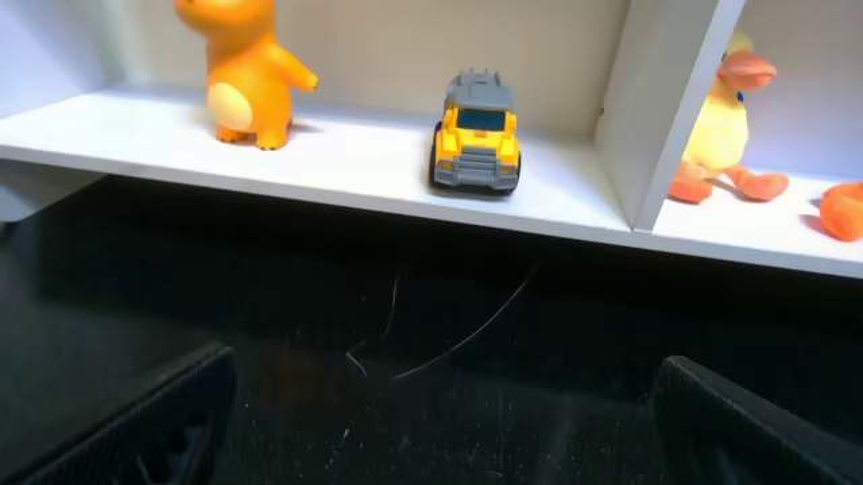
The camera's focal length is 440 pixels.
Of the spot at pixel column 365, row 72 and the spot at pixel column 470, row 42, the spot at pixel column 470, row 42 is higher.
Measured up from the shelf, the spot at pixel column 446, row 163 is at 3 cm.
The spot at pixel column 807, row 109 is 5 cm above the shelf.
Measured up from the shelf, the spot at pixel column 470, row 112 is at 6 cm.
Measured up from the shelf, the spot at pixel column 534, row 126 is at 0 cm.
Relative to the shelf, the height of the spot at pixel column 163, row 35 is 5 cm.
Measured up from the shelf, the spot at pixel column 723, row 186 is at 0 cm.
